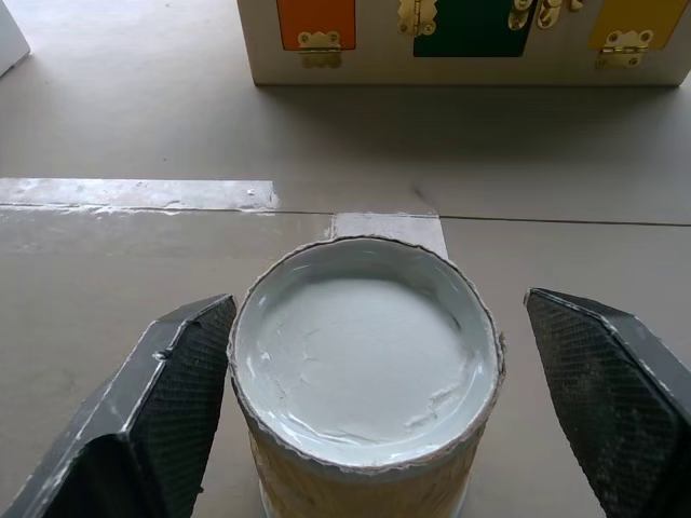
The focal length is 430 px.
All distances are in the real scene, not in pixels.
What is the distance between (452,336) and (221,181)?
0.179m

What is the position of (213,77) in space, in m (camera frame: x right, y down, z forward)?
(-0.095, -0.137, 0.317)

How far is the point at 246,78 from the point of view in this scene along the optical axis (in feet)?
1.021

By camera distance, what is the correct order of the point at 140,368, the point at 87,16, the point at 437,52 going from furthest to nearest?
the point at 87,16, the point at 437,52, the point at 140,368

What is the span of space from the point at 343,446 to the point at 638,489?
0.044 metres

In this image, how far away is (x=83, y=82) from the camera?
0.324m

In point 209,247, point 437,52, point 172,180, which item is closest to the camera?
point 209,247

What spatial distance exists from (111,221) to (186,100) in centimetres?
12.7

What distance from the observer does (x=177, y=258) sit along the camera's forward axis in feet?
0.624

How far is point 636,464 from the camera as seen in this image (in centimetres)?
6.3

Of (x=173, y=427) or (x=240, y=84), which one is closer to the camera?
(x=173, y=427)

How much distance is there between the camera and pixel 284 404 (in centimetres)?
7.0

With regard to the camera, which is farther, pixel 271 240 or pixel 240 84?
pixel 240 84

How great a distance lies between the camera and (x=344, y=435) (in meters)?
0.068

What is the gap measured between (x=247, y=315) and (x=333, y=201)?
0.140 meters

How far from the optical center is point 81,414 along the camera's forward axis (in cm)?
5.9

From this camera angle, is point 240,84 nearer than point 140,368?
No

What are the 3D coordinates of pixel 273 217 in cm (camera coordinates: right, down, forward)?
(-3.2, -2.0, 20.6)

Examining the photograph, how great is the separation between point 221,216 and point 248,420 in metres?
0.151

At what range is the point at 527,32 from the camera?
254mm

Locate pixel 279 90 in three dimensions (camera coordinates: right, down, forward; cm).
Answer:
(-4.3, -11.9, 29.7)

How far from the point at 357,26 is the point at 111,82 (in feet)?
0.640

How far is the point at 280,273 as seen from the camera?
83mm
